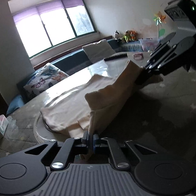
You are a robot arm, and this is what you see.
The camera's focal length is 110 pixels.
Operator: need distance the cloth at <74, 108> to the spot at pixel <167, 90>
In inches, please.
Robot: around 10.9 inches
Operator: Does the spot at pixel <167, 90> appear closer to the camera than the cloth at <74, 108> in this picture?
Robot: yep
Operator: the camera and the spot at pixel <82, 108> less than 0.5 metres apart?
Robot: yep
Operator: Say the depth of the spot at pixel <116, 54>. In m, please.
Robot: around 0.850 metres
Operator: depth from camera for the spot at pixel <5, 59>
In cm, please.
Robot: around 135.2 centimetres
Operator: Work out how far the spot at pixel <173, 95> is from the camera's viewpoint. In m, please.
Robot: around 0.242 metres
